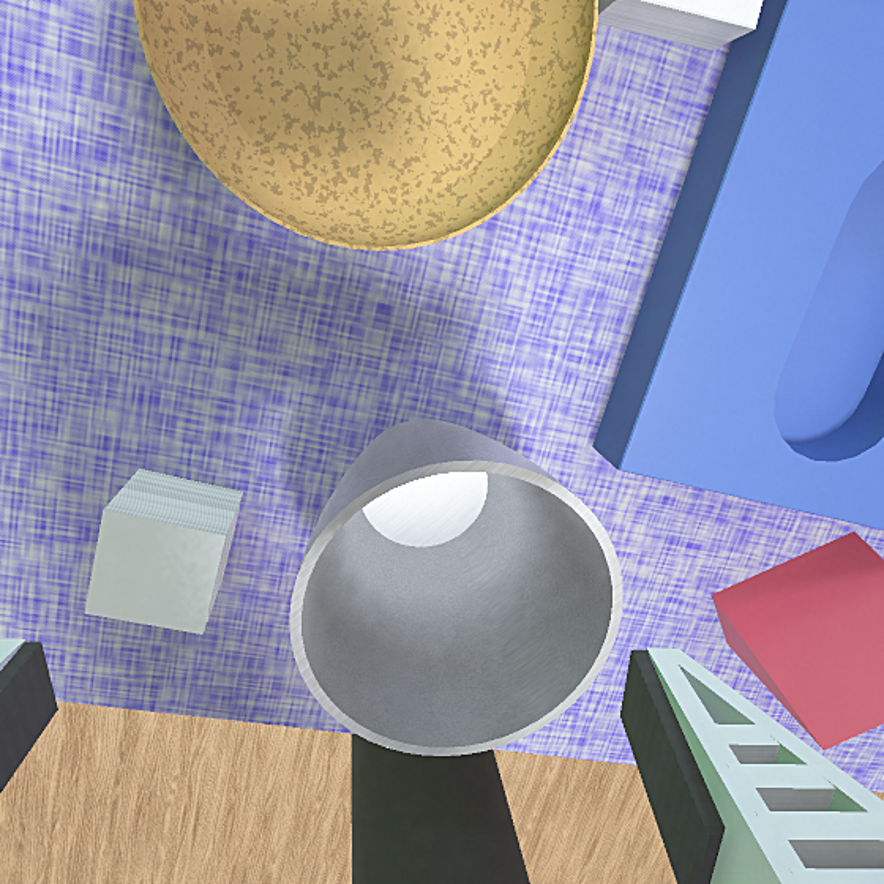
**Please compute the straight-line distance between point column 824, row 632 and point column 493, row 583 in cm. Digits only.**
12.9

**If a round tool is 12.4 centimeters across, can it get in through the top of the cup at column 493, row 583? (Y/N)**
N

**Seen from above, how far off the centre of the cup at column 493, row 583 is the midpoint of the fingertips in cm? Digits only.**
4.2

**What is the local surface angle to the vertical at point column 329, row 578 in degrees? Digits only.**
9

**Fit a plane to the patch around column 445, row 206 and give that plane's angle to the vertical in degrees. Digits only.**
48

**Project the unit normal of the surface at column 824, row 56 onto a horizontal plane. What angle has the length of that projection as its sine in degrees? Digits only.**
0

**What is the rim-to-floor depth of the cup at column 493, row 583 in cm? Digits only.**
8.3

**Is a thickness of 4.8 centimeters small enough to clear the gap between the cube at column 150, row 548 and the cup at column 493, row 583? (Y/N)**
N

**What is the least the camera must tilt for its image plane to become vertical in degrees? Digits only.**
71

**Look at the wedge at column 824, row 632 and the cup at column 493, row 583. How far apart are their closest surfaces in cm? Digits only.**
9.9

